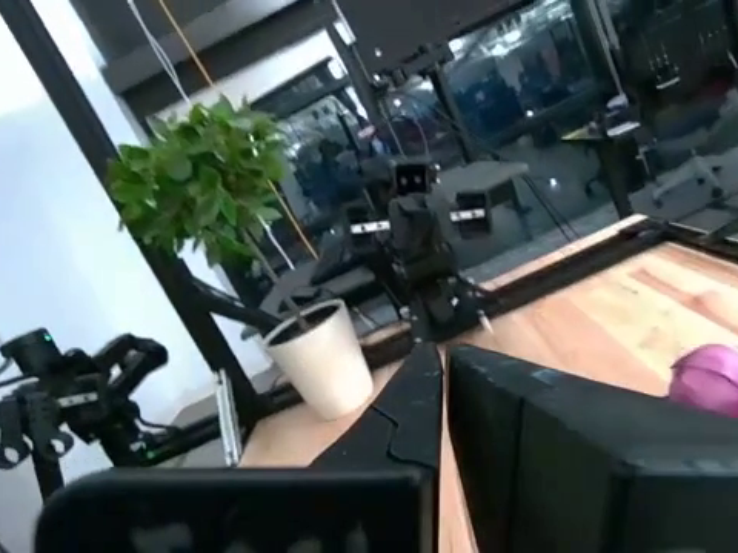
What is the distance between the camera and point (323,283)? 1.28 metres.
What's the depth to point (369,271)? 1.22 metres.
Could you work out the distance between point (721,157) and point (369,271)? 3.38 metres.
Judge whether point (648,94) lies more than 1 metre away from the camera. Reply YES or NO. YES.
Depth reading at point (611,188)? 2.63 metres.
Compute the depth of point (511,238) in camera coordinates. 3.86 metres.
